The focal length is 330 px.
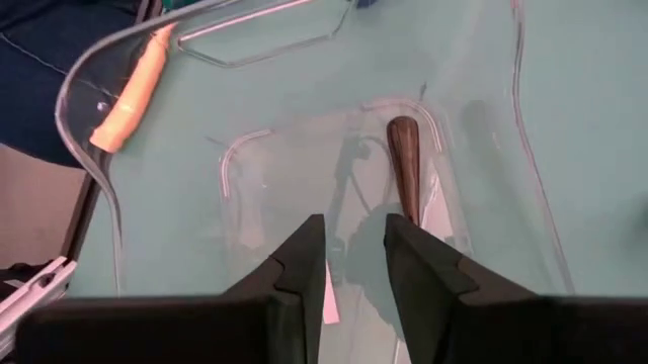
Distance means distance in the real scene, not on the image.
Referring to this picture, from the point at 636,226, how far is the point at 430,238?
165 mm

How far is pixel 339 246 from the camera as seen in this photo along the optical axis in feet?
0.674

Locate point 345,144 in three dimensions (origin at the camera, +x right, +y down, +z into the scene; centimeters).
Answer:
(1.5, -2.5, 21.3)

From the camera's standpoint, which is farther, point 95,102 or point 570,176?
point 95,102

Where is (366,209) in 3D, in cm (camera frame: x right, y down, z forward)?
(2.7, 1.7, 20.5)

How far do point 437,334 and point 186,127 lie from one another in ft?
0.728

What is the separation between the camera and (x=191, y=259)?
0.736 feet

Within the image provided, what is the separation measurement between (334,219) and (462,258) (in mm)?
135

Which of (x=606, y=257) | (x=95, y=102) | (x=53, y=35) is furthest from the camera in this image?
(x=53, y=35)

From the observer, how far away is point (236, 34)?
0.791 feet

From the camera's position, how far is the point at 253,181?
0.223m

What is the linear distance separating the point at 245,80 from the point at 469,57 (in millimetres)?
150

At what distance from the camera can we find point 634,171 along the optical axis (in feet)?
0.588

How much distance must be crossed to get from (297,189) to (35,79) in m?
0.251

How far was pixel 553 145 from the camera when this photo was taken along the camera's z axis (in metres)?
0.189

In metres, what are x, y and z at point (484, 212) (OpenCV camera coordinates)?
(0.095, 0.018, 0.191)

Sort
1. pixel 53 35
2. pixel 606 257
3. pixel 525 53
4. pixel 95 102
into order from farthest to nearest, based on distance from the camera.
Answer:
pixel 53 35 → pixel 95 102 → pixel 525 53 → pixel 606 257

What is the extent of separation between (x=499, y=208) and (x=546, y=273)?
0.042 meters

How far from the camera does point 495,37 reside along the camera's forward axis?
0.203 metres

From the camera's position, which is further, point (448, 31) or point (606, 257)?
point (448, 31)

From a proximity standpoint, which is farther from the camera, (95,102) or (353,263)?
(95,102)

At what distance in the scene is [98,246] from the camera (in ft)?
0.788

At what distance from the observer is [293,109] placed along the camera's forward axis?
8.82 inches
